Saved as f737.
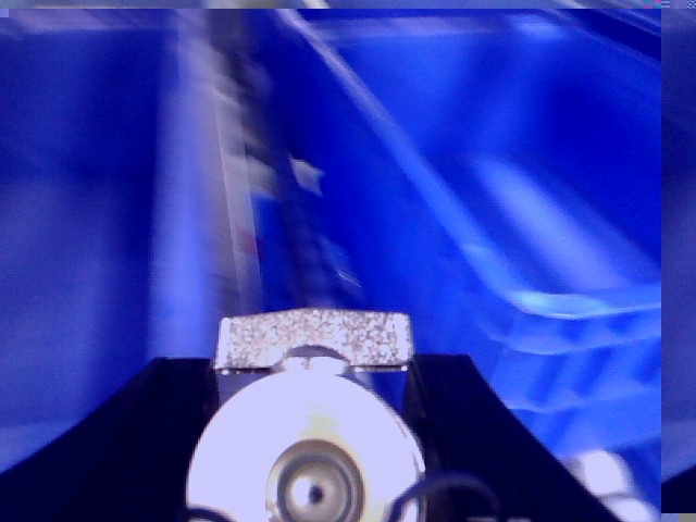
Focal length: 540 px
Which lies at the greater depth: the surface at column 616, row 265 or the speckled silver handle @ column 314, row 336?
Looks like the surface at column 616, row 265.
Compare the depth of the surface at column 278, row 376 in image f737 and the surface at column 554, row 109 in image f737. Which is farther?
Probably the surface at column 554, row 109 in image f737.
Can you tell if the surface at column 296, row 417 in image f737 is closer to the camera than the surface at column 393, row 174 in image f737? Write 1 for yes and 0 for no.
1
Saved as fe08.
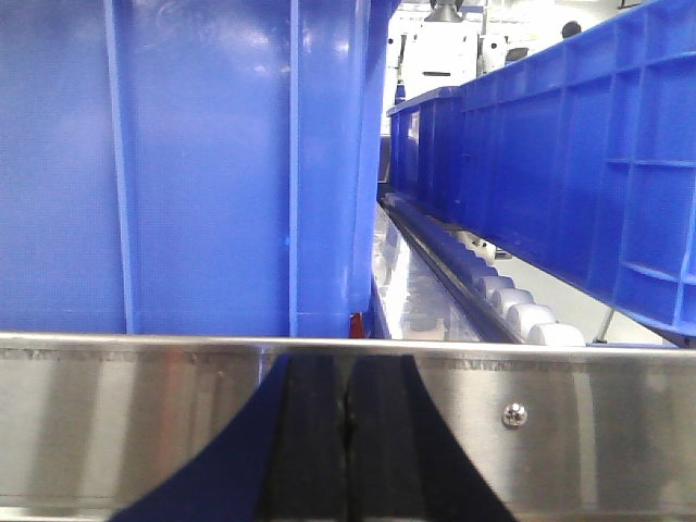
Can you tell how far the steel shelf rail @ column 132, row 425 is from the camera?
Somewhere near 0.208 metres.
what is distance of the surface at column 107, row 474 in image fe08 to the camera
I'd say 0.212 metres.
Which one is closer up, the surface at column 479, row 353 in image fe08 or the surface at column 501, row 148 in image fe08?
That's the surface at column 479, row 353 in image fe08.
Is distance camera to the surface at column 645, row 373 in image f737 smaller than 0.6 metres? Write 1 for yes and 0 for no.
1
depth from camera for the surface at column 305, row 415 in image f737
Its depth is about 0.095 metres.
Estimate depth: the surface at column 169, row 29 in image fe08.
0.208 metres or so.
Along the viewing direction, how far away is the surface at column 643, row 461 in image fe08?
Estimated at 0.222 metres.
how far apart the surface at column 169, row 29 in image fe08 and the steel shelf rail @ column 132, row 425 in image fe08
About 0.153 metres, straight-line.
